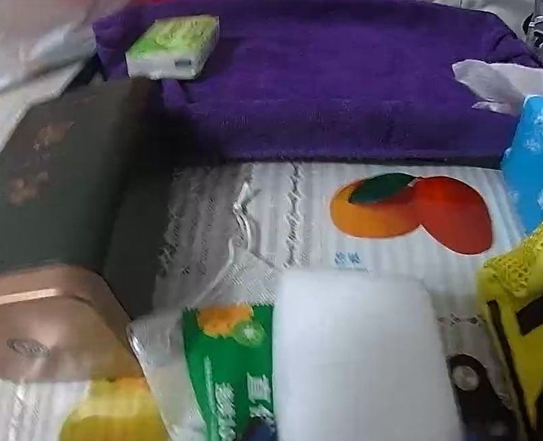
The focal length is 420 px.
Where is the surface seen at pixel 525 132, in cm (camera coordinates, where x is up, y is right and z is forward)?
(5.3, 12.5, 18.2)

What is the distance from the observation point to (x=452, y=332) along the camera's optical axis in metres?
0.154

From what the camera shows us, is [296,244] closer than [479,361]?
No

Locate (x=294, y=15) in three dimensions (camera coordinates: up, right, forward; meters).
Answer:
(0.189, 0.010, 0.348)

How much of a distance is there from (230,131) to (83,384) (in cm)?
13.6

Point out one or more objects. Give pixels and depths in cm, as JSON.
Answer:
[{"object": "white sponge", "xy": [366, 393], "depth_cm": 10.6}, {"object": "green packet", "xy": [226, 393], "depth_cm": 12.7}, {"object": "purple towel", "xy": [319, 77], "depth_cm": 28.4}]

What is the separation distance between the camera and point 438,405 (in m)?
0.102

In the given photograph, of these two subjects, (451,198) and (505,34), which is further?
(505,34)

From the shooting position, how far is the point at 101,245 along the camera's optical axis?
12.4cm

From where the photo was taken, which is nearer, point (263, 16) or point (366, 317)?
point (366, 317)

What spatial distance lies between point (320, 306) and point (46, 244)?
0.090 m

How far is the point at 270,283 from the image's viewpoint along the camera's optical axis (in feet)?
0.577

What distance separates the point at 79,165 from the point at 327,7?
0.948ft

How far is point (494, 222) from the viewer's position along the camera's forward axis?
7.61 inches

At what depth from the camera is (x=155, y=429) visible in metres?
0.136

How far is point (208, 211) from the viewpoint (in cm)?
20.7

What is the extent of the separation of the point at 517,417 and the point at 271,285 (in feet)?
0.378

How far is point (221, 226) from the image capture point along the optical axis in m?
0.199
